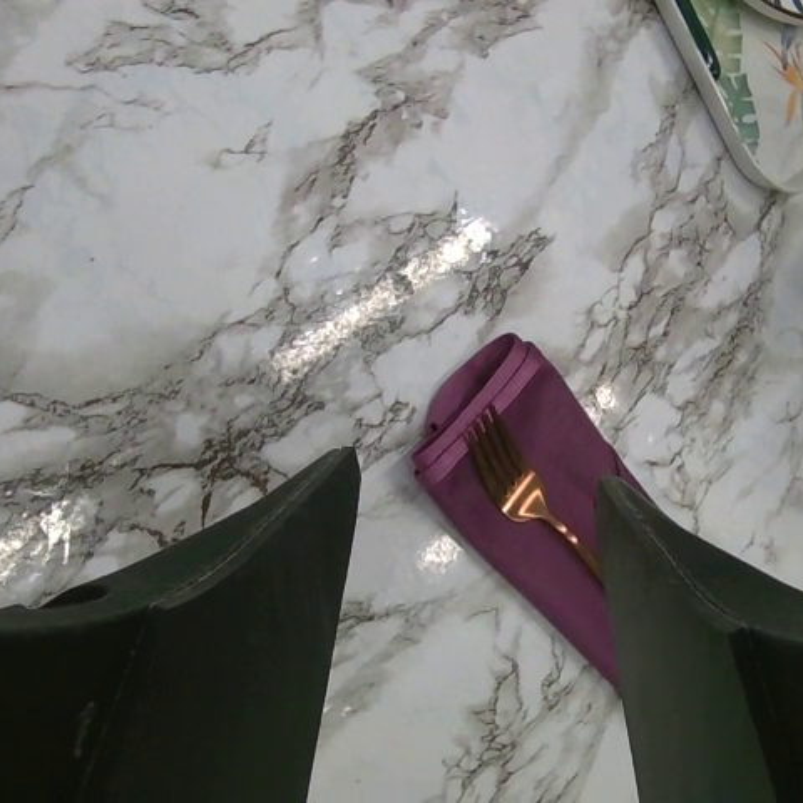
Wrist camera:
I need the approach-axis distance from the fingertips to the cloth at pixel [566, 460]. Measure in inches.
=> Roughly 4.3 inches.
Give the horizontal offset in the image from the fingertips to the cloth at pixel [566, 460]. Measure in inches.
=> That's 1.6 inches to the right.
